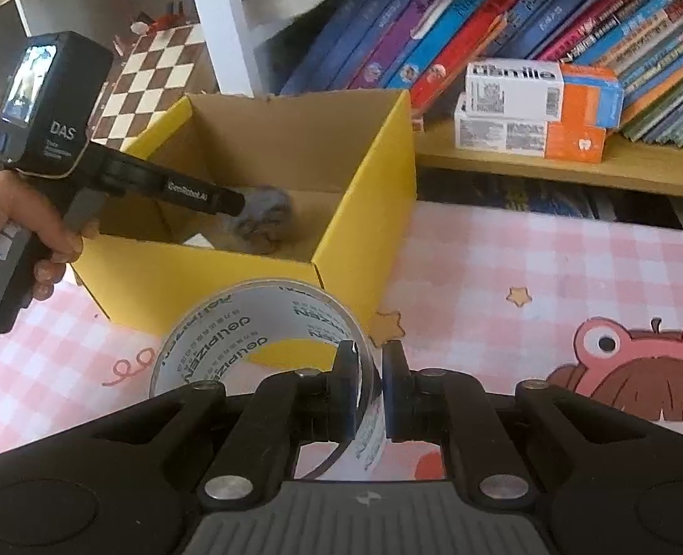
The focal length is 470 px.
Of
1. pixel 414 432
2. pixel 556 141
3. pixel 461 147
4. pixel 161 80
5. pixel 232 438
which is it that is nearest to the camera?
pixel 232 438

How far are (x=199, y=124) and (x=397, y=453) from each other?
379 millimetres

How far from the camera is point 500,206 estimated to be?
1.458 ft

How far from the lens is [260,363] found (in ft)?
1.024

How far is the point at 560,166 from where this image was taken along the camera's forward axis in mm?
394

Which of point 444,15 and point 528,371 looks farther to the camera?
point 444,15

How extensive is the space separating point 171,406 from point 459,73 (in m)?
0.414

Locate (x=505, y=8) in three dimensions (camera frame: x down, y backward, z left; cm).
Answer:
(-24.9, -36.6, -15.2)

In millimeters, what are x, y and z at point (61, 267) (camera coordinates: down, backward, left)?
(-3, -253, 173)

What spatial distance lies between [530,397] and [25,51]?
0.979 ft

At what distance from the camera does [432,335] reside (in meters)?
0.341

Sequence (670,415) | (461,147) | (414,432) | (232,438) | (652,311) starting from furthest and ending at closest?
1. (461,147)
2. (652,311)
3. (670,415)
4. (414,432)
5. (232,438)

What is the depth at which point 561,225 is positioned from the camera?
39.5 cm

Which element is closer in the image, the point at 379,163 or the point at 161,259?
the point at 161,259

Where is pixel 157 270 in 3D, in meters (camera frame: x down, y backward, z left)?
(-0.003, -0.295, 0.122)

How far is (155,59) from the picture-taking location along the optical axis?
48.1 centimetres

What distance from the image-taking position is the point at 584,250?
37.0 centimetres

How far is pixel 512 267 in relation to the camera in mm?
372

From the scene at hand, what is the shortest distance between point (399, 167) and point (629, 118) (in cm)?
24.9

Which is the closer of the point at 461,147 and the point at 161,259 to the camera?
the point at 161,259

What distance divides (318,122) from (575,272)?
0.267 meters

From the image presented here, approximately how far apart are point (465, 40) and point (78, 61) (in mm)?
351

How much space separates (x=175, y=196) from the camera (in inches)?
10.27
